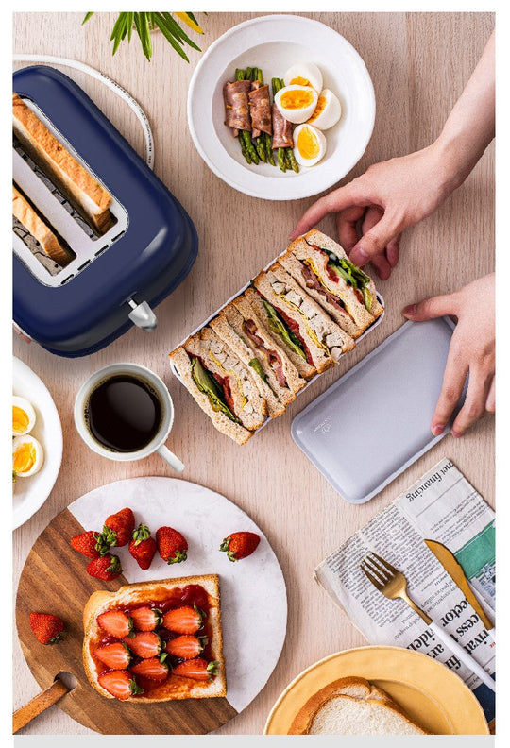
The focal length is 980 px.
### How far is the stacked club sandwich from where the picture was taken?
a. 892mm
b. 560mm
a. 892mm

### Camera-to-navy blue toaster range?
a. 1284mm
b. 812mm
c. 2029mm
b. 812mm

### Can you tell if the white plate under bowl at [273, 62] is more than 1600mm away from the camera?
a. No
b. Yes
a. No

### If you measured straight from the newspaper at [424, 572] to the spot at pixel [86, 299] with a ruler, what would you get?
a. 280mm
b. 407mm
b. 407mm

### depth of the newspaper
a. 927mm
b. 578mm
a. 927mm

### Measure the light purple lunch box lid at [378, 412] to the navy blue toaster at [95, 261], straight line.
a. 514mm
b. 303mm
b. 303mm

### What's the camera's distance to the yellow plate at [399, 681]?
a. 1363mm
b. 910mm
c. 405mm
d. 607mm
b. 910mm

